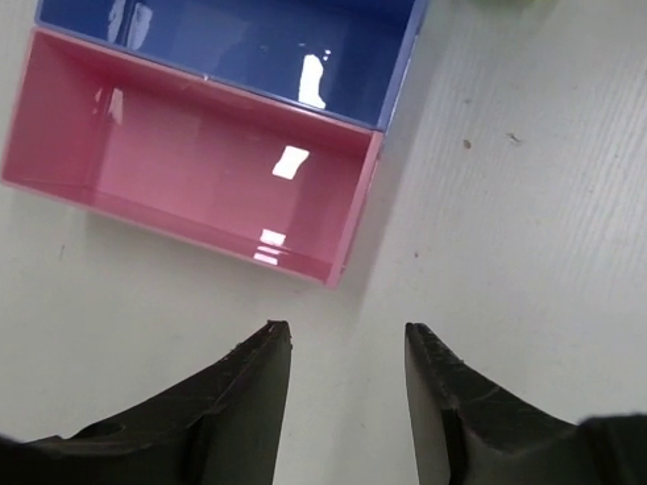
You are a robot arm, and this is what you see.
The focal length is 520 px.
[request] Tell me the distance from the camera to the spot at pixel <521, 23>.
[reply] Approx. 11.5 inches.
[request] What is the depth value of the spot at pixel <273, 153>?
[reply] Approx. 12.1 inches.
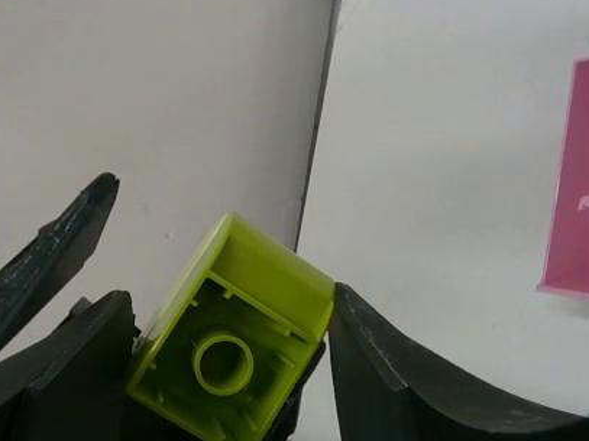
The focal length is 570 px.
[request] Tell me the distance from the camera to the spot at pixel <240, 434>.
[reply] Approx. 5.0 inches.
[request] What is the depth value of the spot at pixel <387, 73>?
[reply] Approx. 28.0 inches.
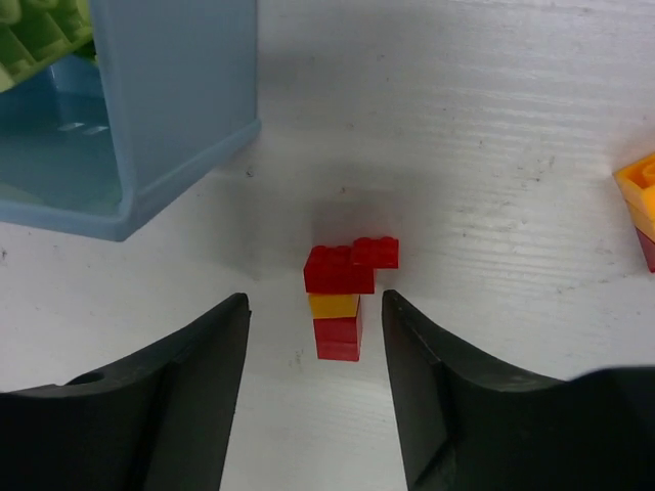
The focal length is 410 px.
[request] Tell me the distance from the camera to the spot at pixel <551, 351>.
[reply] Approx. 6.2 inches.
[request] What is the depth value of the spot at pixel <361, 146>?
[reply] Approx. 5.1 inches.
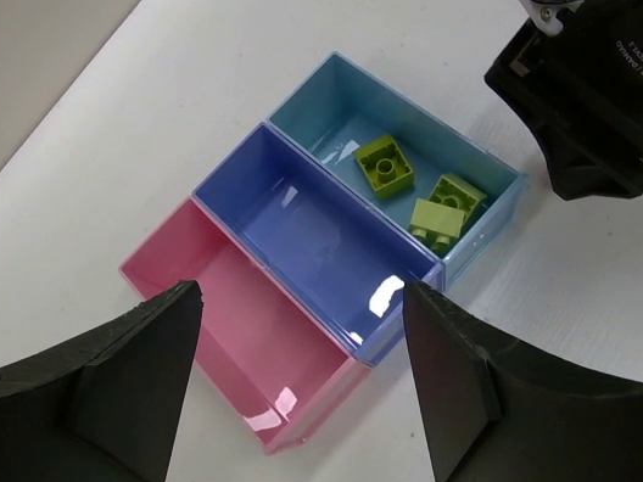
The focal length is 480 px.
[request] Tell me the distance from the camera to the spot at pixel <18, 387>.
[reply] Approx. 2.7 inches.
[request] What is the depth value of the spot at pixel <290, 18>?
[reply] Approx. 18.2 inches.
